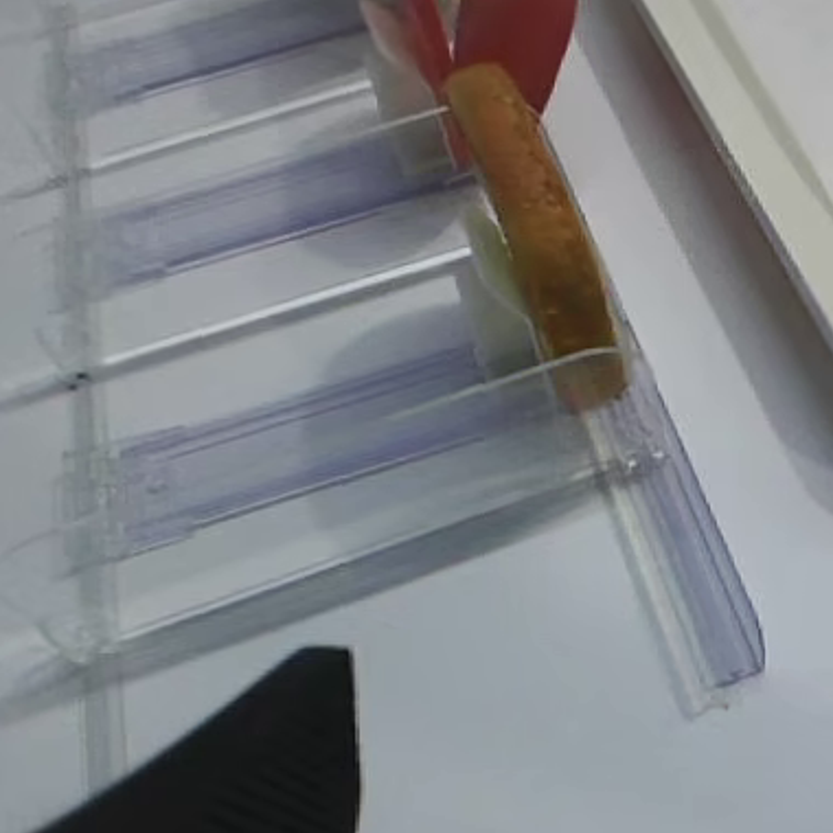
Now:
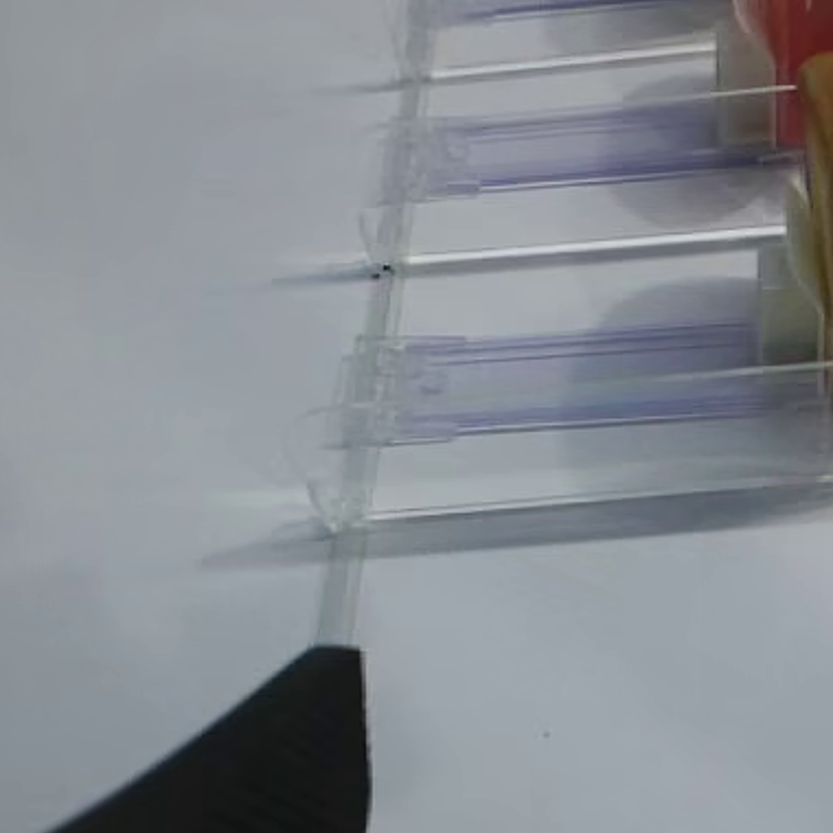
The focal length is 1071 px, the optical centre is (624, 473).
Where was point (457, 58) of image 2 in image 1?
[112, 143]
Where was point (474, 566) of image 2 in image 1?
[243, 658]
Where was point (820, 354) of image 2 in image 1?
[539, 358]
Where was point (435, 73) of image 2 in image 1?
[92, 163]
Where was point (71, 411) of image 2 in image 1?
out of view
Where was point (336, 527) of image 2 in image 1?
[84, 659]
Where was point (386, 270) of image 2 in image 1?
[82, 378]
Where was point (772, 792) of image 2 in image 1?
[591, 793]
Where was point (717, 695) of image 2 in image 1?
[519, 715]
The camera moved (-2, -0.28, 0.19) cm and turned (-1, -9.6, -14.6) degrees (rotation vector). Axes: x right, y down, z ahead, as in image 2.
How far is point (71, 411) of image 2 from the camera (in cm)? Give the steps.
In image 1: out of view, so can't triangulate
Depth by eye ≈ 36.9 cm
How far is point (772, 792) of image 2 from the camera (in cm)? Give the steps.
In image 1: (591, 793)
Lens distortion: small
Without the rotation = (591, 793) rotated by (1, 9.6, 14.6) degrees = (692, 778)
Parallax in x = 692 − 772 = -80 px
Pixels from centre = 692 − 624 = 68 px
Depth = (focal length × move right − pixels from centre × move ahead) / parallax = (1071 × (-2) − 68 × 0.19) / (-80) = (-2142 − 12.92) / (-80) = -2154.92 / (-80) = 26.9 cm
